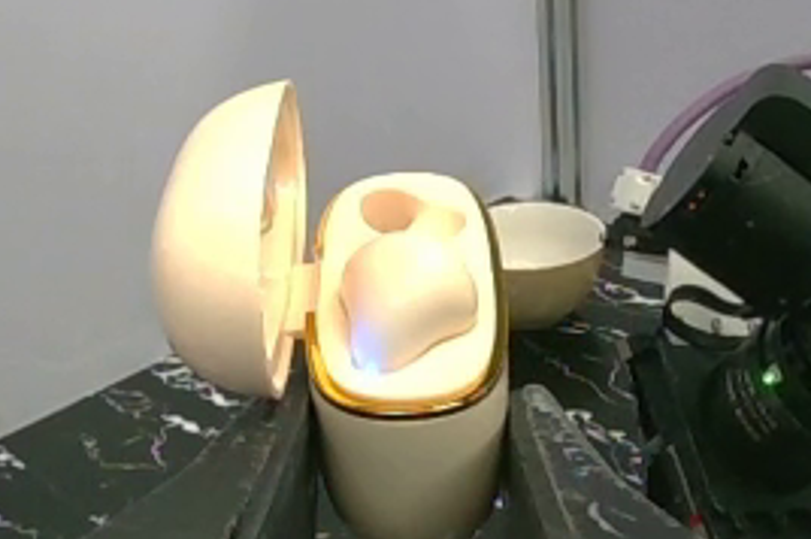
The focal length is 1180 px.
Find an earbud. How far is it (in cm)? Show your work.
Pixel: (407, 292)
Opposite edges: (376, 236), (438, 344)
Size in the image = sqrt((438 - 376)**2 + (344 - 236)**2) = 125 px
True size ~ 1.4 cm
Distance = focal length * true size / size in the image = 1180 * 1.4 / 125 = 13.2 cm
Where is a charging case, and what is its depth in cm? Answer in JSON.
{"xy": [413, 437], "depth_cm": 12.5}
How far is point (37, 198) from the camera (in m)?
0.744
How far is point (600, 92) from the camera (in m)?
1.048
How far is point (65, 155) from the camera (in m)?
0.750
